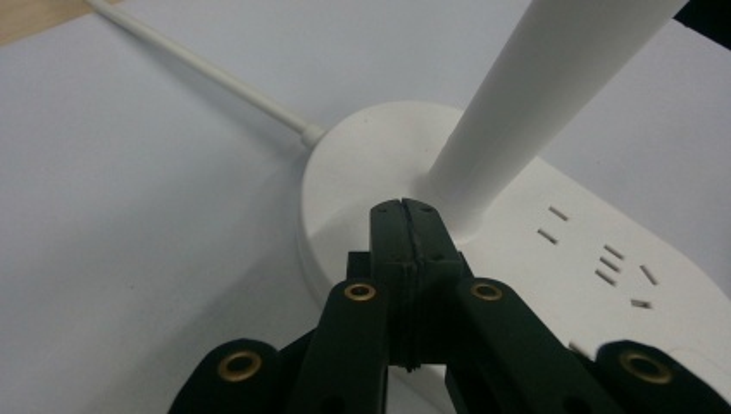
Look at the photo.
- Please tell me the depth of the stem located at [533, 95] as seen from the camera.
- 0.078 meters.
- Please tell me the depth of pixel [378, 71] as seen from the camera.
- 0.204 meters.
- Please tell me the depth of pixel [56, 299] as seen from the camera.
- 0.123 meters.
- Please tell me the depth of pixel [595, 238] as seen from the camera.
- 0.139 meters.
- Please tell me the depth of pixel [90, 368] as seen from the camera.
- 0.115 meters.
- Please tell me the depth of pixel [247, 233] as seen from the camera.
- 0.145 meters.
